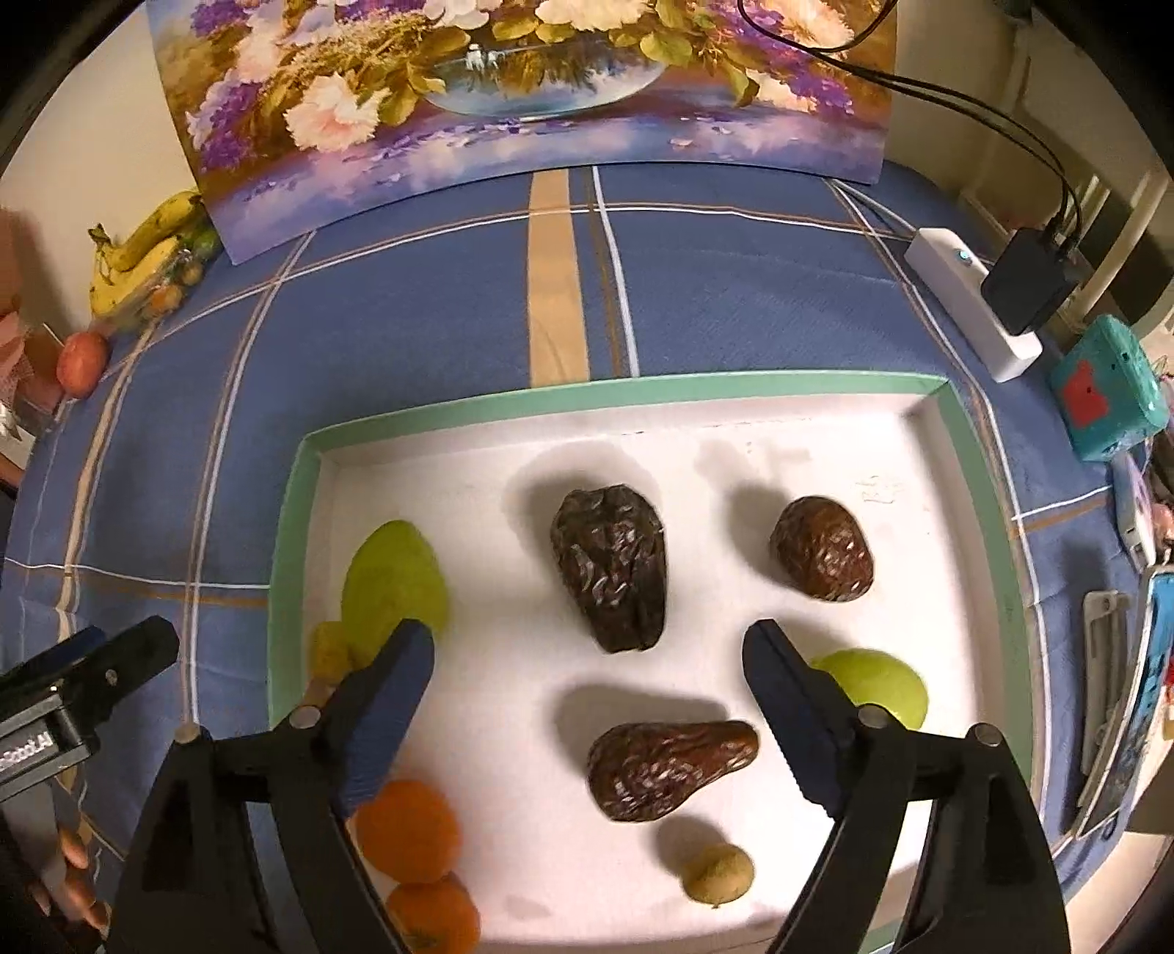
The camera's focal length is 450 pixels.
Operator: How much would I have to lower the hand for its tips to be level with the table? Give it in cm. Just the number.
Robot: 2.7
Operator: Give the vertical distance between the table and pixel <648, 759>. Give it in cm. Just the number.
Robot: 2.6
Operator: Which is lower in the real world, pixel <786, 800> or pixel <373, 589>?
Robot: pixel <786, 800>
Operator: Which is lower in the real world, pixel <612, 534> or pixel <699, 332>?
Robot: pixel <699, 332>
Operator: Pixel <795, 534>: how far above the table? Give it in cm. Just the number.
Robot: 2.1
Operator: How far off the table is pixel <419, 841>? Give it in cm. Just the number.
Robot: 2.6
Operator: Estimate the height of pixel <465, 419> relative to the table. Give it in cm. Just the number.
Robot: 1.6
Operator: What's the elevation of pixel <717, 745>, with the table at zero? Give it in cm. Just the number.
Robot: 2.0
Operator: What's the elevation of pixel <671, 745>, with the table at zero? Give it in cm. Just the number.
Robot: 2.4
